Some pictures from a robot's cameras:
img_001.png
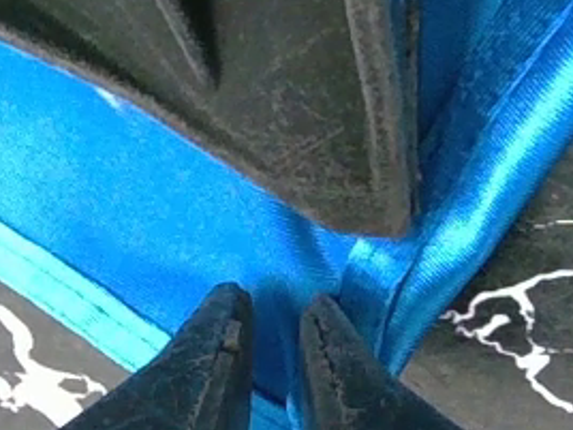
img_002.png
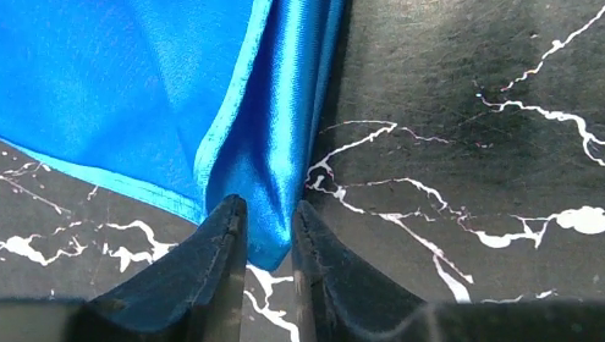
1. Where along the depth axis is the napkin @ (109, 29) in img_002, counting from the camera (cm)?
19.5 cm
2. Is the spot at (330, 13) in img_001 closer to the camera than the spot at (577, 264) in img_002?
yes
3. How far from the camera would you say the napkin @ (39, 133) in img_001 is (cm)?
15.6 cm
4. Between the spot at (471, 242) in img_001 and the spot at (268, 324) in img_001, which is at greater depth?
the spot at (268, 324) in img_001
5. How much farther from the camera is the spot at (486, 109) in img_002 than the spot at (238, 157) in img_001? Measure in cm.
3.4 cm
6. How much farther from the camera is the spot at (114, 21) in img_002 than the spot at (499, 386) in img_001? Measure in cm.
4.4 cm
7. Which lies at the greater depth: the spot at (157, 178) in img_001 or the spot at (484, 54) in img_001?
the spot at (157, 178) in img_001
